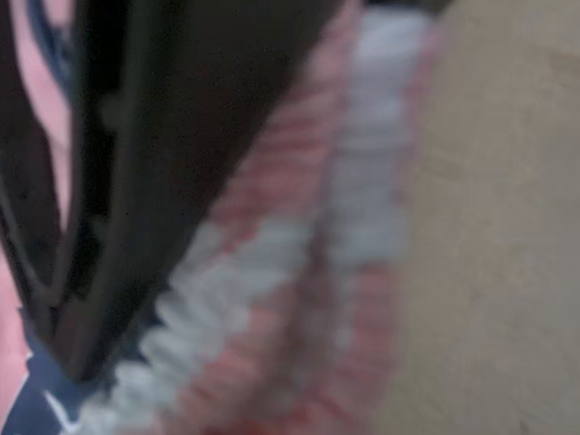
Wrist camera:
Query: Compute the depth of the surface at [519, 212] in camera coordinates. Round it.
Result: 12cm
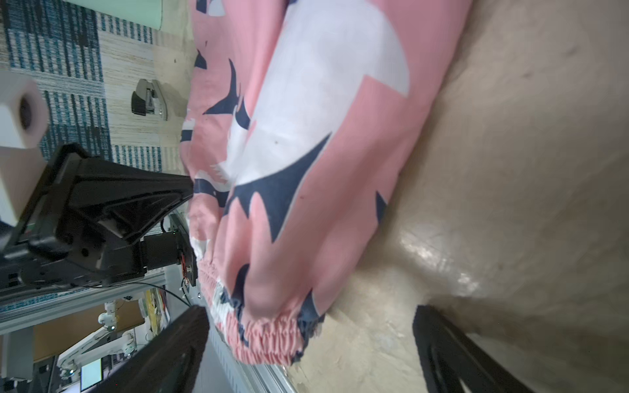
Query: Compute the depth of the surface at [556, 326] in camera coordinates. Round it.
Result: 7cm
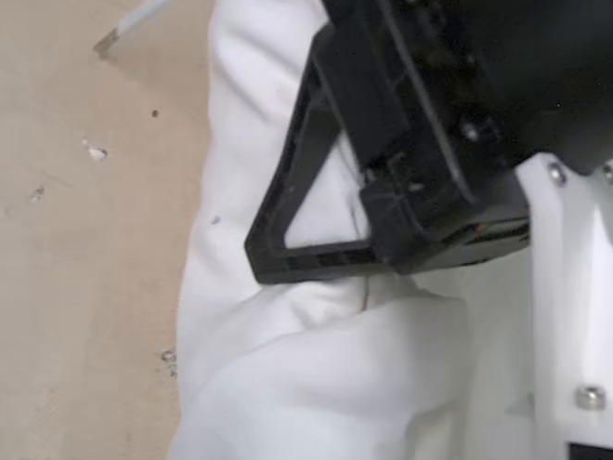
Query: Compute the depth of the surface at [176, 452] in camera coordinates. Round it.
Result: 21cm
